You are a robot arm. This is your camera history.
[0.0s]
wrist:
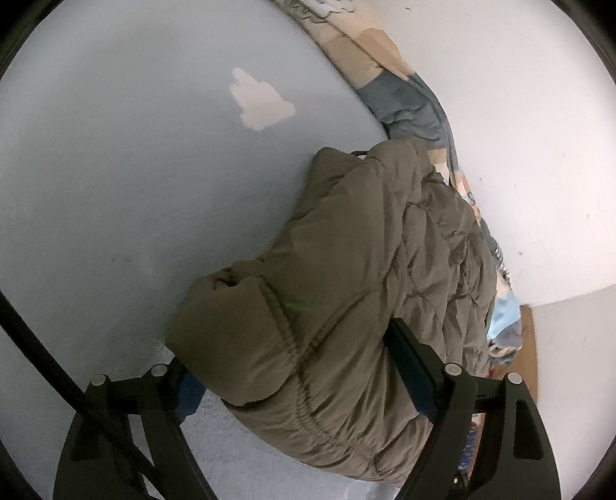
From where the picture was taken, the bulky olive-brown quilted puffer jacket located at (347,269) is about 9.4cm away.
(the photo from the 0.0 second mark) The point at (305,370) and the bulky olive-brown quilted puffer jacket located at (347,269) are 4.2cm apart.
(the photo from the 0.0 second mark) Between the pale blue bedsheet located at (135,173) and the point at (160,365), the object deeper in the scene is the pale blue bedsheet located at (135,173).
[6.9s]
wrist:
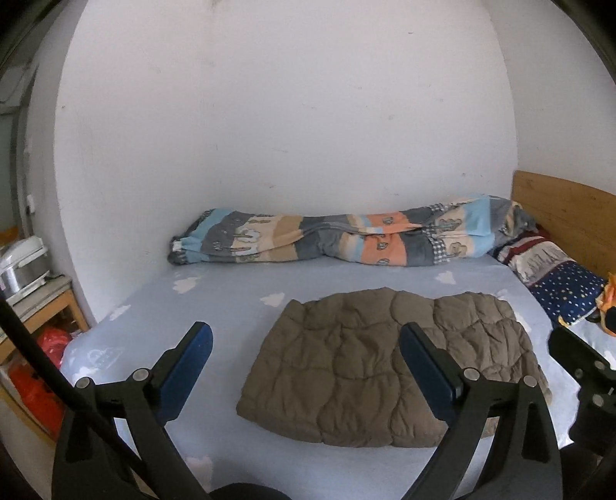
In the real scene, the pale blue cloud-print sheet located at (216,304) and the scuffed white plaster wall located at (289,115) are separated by 107.3cm, point to point.
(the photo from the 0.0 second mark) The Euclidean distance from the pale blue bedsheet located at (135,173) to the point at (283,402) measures 13.3cm.
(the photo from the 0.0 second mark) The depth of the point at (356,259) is 9.8cm.
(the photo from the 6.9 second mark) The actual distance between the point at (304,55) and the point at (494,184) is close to 135.9cm.
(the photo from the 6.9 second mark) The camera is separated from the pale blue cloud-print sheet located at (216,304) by 69.3cm.
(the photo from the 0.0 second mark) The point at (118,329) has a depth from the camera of 8.4cm.
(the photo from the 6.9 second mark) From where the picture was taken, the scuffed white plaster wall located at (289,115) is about 117.1cm away.
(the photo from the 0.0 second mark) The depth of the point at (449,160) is 41.7cm.
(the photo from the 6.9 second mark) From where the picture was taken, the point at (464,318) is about 35.2cm away.
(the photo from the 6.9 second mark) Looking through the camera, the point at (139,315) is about 62.5cm away.
